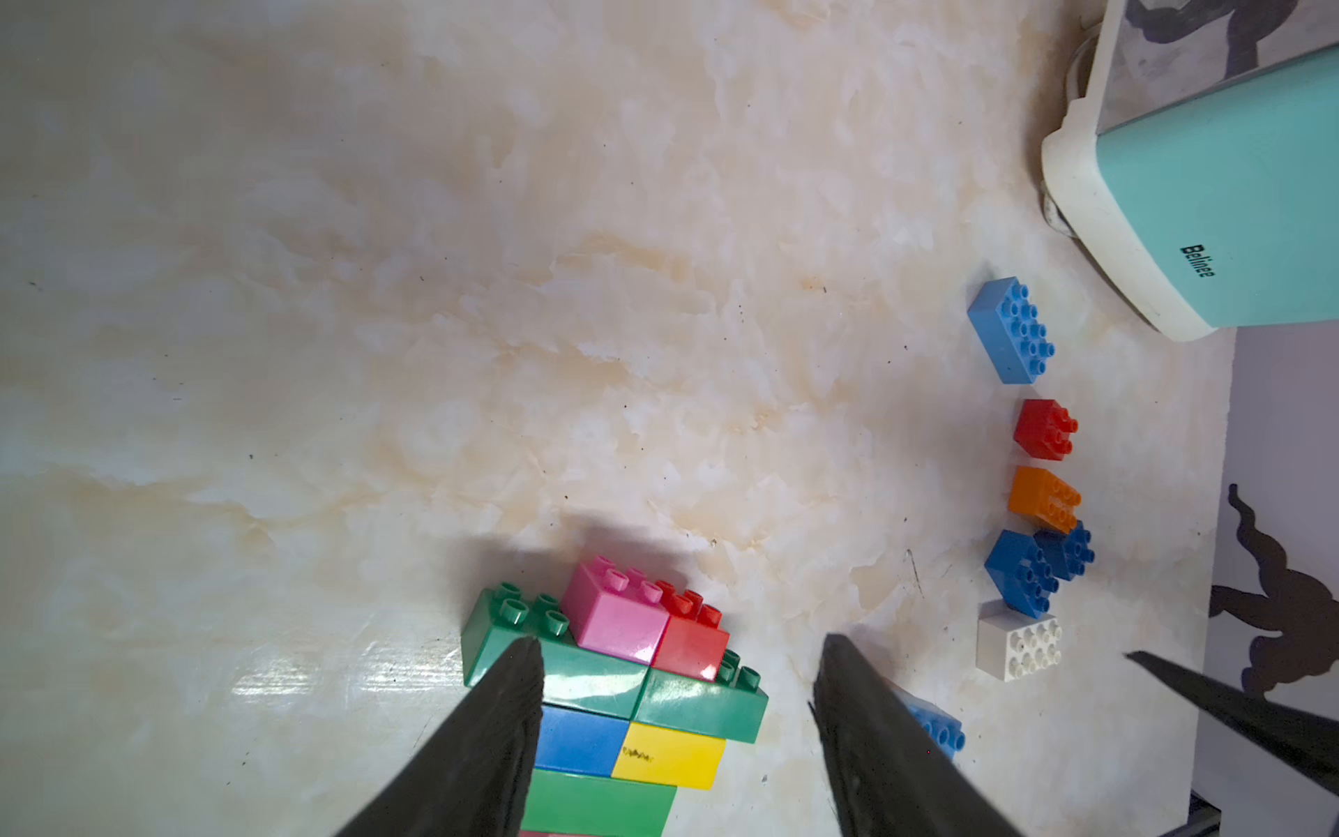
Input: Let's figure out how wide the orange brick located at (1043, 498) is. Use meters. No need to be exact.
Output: 0.03
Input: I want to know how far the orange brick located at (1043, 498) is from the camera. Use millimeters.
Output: 327
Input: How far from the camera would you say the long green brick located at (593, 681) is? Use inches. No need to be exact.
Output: 7
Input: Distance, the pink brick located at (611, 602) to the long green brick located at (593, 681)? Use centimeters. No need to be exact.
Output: 3
